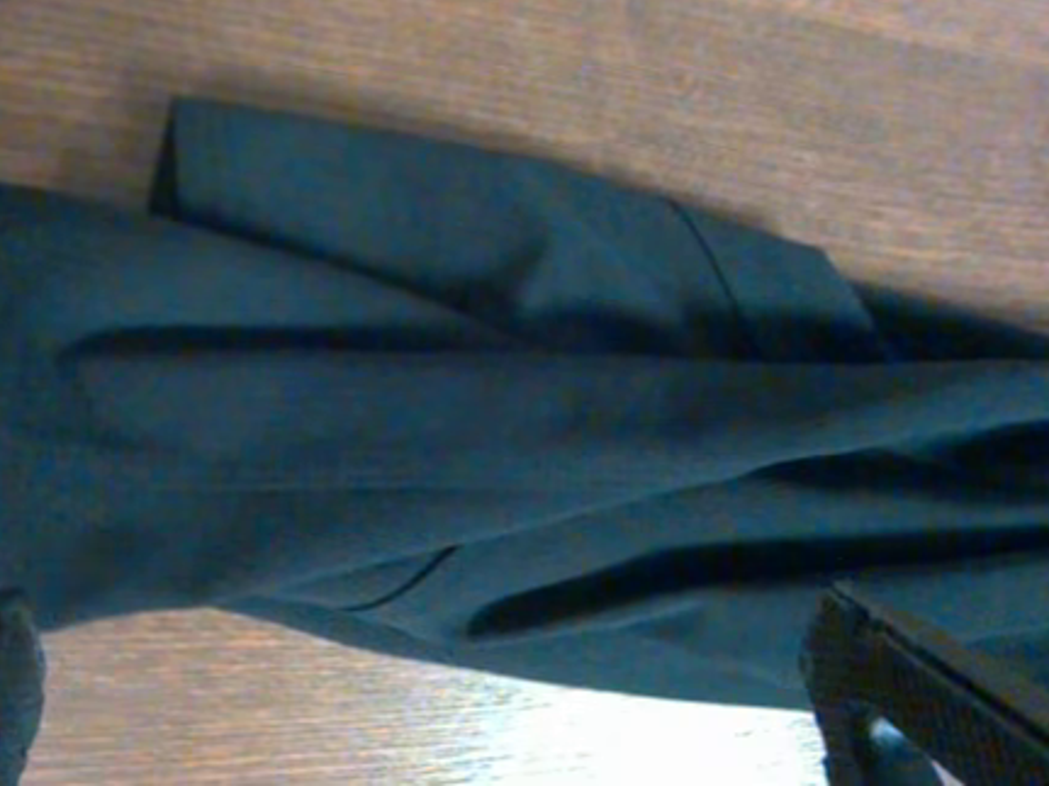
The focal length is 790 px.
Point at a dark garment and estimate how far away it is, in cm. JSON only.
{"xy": [429, 405], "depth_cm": 17.5}
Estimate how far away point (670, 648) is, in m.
0.21
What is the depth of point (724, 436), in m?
0.19
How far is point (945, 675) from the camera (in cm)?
7.1
